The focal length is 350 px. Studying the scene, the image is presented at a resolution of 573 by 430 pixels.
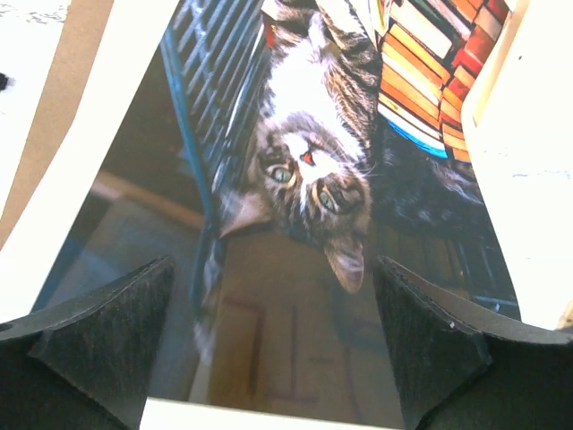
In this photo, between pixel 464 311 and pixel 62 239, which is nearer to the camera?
pixel 464 311

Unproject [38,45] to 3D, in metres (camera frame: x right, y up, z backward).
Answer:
(-0.162, 0.113, -0.225)

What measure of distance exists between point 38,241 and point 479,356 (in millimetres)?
290

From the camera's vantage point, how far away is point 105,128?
0.819 feet

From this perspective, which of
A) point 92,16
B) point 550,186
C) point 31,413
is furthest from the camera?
point 550,186

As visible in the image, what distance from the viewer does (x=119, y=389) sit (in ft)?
0.32

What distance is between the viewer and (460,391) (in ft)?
0.24

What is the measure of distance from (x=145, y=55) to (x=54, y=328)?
0.744 feet

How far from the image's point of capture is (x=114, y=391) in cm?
9.5

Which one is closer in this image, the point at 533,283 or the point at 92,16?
the point at 92,16

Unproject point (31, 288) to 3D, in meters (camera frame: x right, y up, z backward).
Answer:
(-0.194, -0.052, -0.262)

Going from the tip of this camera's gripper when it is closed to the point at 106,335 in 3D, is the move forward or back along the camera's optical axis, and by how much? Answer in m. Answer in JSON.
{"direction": "back", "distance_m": 0.058}

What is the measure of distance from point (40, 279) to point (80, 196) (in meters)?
0.07

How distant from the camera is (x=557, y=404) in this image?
51mm

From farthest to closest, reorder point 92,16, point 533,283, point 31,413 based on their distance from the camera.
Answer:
point 533,283 → point 92,16 → point 31,413

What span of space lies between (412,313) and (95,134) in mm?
245

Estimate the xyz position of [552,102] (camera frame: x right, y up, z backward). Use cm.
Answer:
(29.4, 13.0, -38.7)

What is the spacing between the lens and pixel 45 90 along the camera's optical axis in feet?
0.76

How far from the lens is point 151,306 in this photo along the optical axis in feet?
0.40

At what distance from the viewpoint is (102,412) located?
8.9 centimetres

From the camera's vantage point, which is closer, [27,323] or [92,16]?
[27,323]

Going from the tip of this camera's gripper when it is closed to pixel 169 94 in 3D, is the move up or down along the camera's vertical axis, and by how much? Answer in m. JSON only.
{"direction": "up", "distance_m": 0.111}

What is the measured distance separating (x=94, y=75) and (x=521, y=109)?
0.41m

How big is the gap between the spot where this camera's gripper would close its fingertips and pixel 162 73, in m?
0.18

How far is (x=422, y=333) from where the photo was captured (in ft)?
0.31

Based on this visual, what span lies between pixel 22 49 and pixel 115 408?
0.786 ft

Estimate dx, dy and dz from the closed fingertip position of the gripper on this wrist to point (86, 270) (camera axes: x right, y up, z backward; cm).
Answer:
(-15.1, -2.1, -12.1)
